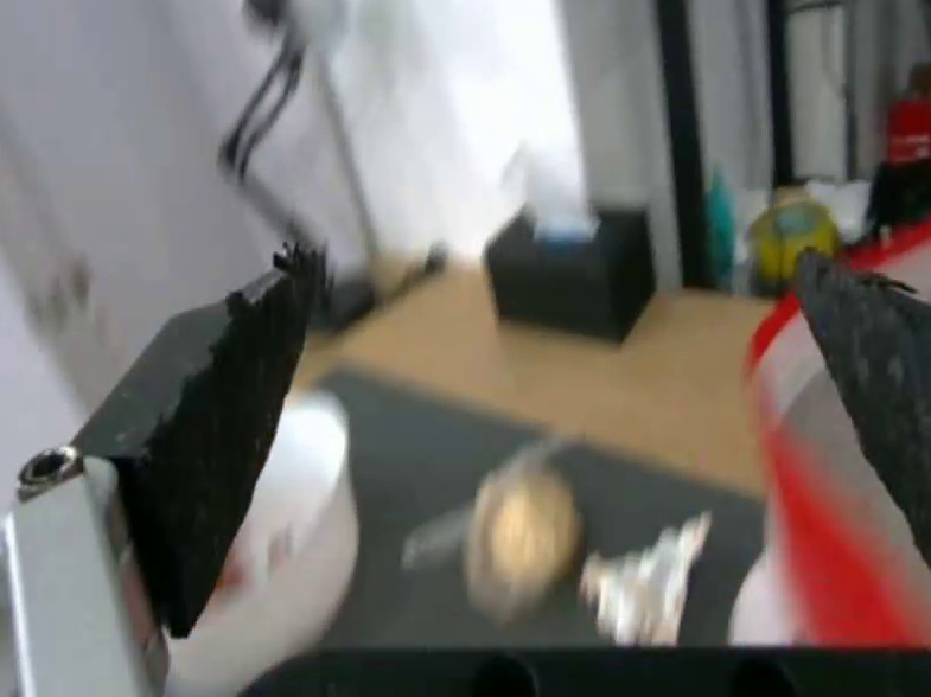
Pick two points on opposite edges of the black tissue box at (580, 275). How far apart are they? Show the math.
Actual size ~ 22.8 cm
Edge pixels: (489, 275), (654, 275)
Size in the image = 654 - 489 = 165 px
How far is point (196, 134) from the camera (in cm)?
120.9
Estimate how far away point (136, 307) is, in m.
1.125
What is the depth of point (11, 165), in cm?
94.8
